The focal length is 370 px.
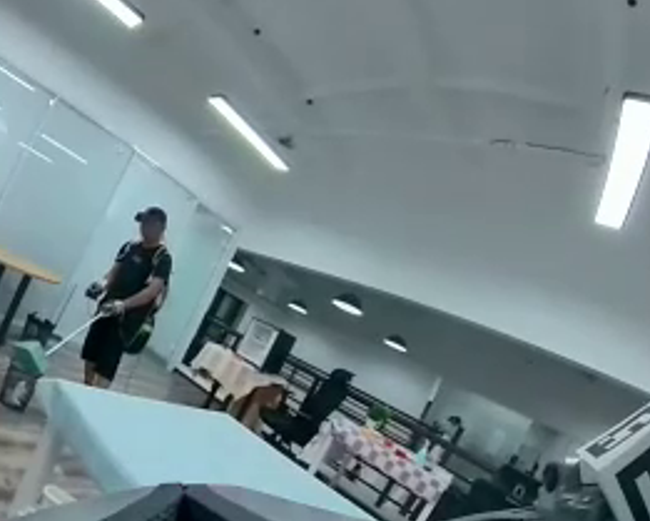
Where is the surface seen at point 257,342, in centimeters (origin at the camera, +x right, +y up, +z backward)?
(-63.6, -81.4, -367.3)

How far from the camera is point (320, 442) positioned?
2.838 meters

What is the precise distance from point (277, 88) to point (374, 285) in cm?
238.8

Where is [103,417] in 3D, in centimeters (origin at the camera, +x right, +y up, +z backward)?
(-49.1, -36.8, -71.5)

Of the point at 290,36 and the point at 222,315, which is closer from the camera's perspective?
the point at 290,36

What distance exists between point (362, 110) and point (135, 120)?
8.029 ft

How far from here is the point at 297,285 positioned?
237.76 inches

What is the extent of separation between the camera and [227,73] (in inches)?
155.31

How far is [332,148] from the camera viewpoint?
5114 millimetres

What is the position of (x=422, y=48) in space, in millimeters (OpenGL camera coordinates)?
(883, 1726, -3128)

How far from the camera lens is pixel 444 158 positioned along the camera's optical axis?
177.13 inches

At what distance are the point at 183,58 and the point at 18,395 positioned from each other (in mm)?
3823

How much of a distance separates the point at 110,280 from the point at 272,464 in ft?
6.101

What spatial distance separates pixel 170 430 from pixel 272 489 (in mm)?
318

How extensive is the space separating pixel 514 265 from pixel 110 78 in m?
4.469

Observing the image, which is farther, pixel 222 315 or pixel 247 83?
pixel 222 315

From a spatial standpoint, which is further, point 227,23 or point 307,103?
point 307,103

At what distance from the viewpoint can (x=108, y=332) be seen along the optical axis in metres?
2.228

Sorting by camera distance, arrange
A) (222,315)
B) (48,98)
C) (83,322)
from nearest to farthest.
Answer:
1. (48,98)
2. (83,322)
3. (222,315)

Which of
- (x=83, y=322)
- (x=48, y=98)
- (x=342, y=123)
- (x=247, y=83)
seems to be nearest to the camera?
(x=48, y=98)

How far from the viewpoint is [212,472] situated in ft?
2.576

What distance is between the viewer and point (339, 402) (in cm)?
342.4

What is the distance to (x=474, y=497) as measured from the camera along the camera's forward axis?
7.180 feet
